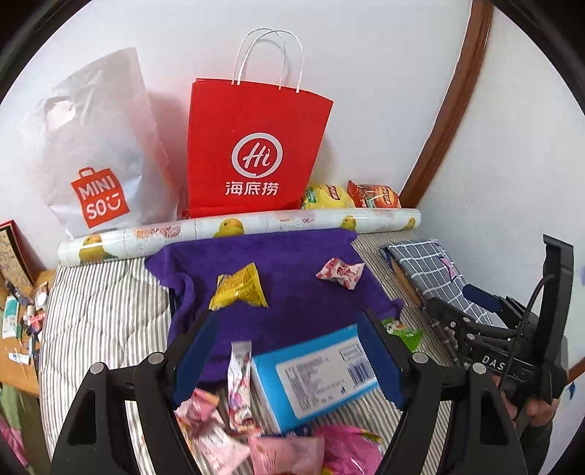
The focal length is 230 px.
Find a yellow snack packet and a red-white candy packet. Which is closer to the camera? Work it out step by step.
Yellow snack packet: pixel (239, 286), depth ≈ 28.3 cm
Red-white candy packet: pixel (340, 272), depth ≈ 37.8 cm
Compare the depths: 28.3 < 37.8
Closer: yellow snack packet
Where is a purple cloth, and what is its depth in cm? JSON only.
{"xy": [293, 291], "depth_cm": 35.6}
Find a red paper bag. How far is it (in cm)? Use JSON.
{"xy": [251, 152], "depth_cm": 33.1}
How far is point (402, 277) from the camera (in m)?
0.431
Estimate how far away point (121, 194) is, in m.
0.262
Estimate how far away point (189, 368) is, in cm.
7.3
